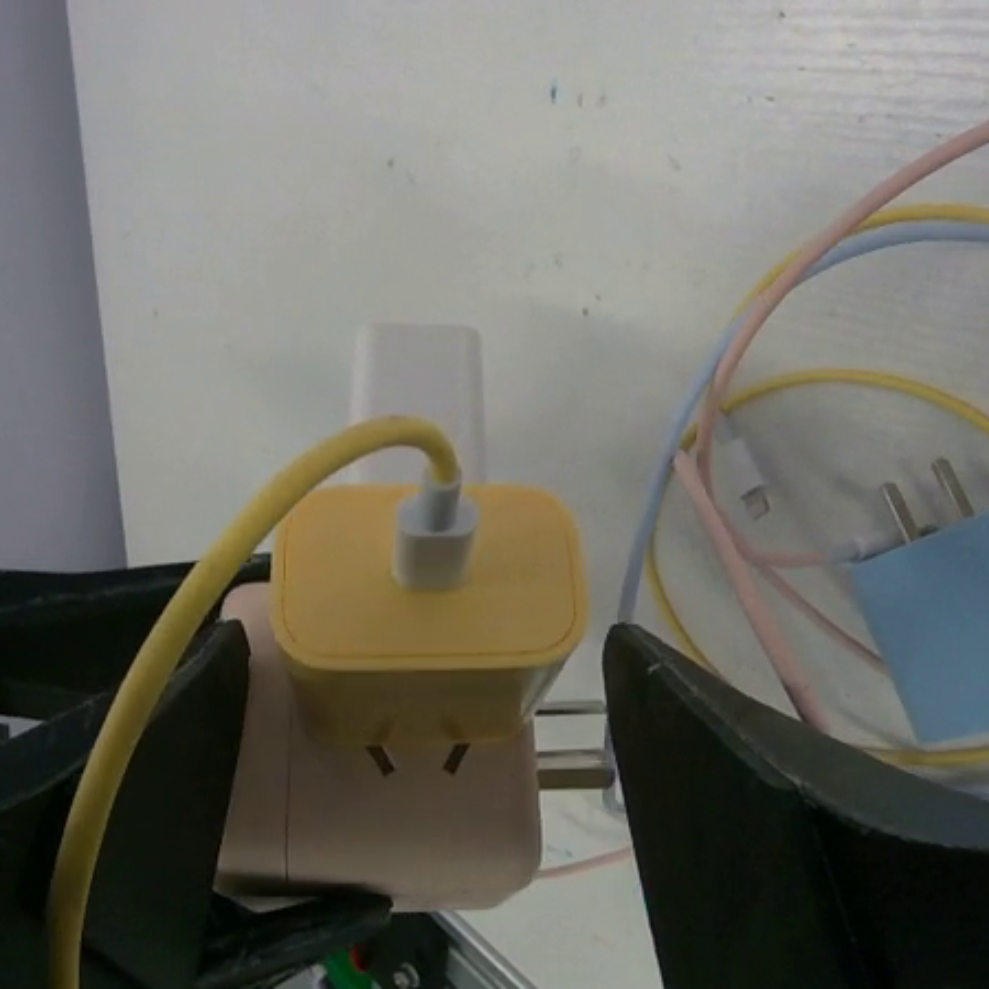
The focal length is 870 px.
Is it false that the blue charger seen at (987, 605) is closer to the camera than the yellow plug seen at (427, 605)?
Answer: Yes
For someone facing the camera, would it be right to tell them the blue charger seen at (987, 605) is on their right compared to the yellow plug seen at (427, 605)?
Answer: No
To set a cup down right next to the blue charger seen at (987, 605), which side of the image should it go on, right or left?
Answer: Right
